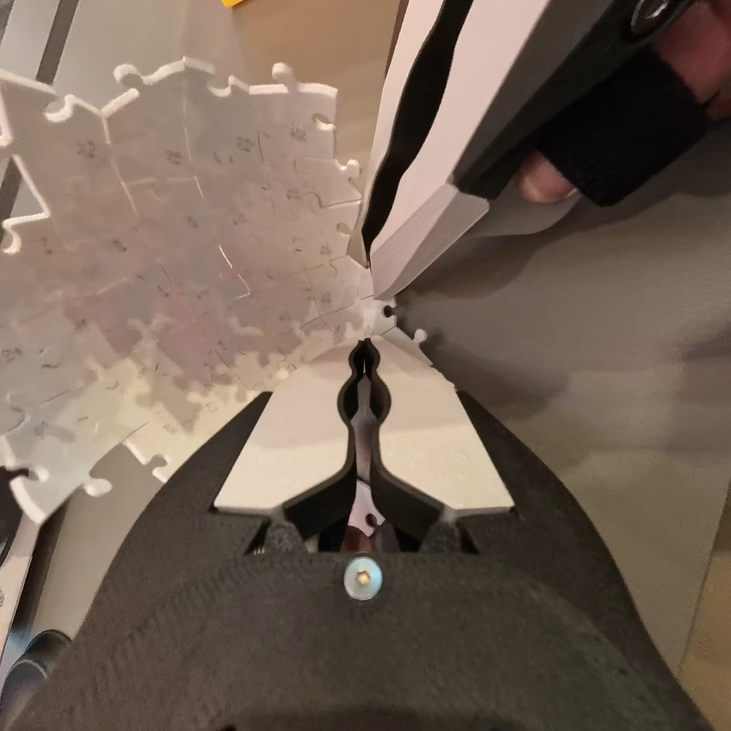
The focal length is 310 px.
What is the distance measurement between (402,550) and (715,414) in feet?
0.393

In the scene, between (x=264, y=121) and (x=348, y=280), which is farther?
(x=348, y=280)

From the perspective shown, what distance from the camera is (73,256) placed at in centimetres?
8.3

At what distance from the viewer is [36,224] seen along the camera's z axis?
2.93 inches

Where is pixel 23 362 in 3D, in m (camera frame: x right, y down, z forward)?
(-0.090, -0.001, 0.080)

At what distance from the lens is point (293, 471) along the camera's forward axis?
0.071 metres

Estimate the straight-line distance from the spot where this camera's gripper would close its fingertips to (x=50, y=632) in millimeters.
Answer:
297

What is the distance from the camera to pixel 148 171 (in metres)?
0.084

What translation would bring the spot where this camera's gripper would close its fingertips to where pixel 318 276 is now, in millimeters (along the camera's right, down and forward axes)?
(-21, -28, -10)

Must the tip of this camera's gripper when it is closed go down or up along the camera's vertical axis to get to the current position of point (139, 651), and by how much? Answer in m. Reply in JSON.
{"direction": "down", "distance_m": 0.049}

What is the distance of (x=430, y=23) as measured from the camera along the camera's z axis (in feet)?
0.265

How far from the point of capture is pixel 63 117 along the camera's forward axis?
0.068m

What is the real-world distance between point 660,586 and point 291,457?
126mm

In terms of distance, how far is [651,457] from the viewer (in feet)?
0.340

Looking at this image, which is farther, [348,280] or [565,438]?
[348,280]

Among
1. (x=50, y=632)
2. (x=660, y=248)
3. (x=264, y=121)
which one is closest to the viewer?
(x=264, y=121)

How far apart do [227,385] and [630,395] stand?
151 millimetres

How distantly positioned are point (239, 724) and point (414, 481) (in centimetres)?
4.4

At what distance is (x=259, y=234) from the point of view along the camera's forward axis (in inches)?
4.46

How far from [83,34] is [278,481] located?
50.6 centimetres

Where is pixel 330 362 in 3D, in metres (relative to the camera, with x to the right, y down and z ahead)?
(-0.012, -0.001, 0.108)

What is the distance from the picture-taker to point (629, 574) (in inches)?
4.01

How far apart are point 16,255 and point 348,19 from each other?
0.216m

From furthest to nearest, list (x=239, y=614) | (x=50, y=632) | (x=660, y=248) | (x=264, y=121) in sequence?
(x=50, y=632)
(x=660, y=248)
(x=264, y=121)
(x=239, y=614)

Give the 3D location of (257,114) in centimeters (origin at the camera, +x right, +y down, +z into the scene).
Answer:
(-3.1, -7.1, 8.7)

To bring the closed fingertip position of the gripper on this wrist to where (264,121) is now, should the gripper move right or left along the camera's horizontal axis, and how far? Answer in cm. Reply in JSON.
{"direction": "left", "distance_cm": 2.9}

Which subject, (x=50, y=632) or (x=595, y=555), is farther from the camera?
(x=50, y=632)
